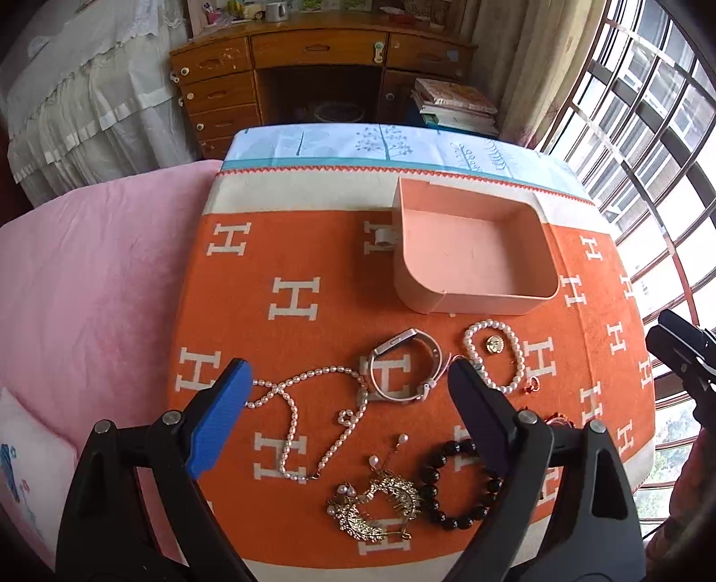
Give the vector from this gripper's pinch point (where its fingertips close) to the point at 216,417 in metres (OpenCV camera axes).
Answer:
(-0.046, 0.012, -0.052)

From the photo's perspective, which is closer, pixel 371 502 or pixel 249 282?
pixel 371 502

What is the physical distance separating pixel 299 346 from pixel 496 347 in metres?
0.192

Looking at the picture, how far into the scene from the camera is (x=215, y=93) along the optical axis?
2.742 feet

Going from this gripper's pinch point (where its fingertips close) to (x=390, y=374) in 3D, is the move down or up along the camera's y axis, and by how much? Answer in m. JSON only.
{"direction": "down", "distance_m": 0.048}

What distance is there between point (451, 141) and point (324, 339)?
379 mm

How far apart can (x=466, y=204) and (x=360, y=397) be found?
0.788 ft

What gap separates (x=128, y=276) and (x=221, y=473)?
421 mm

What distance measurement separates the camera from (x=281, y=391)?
219mm

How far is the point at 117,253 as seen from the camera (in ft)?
1.375

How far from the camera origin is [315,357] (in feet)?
0.775

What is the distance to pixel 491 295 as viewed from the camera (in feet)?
0.719

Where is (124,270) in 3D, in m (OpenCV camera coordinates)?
(-0.446, -0.020, 0.405)

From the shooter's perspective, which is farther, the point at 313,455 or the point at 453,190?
the point at 453,190

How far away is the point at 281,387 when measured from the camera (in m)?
0.218

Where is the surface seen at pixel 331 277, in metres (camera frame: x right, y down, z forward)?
(-0.020, -0.003, 0.272)

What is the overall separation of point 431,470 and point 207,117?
4.406 feet

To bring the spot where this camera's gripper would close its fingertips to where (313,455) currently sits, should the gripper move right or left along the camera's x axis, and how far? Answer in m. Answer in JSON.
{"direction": "left", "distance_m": 0.031}

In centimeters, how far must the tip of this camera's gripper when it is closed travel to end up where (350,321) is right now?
12.3

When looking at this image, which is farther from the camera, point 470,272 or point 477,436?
point 470,272

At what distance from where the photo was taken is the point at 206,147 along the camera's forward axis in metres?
1.077

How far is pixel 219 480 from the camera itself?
0.177 meters

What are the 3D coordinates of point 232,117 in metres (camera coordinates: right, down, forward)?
(-0.517, -0.705, 0.961)

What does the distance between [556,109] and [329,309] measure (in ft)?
2.510

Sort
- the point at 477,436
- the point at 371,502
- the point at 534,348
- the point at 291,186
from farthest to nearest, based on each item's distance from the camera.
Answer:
the point at 291,186
the point at 534,348
the point at 371,502
the point at 477,436

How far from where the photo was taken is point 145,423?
0.294 metres

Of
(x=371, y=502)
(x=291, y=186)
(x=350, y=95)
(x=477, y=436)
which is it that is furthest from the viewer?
(x=350, y=95)
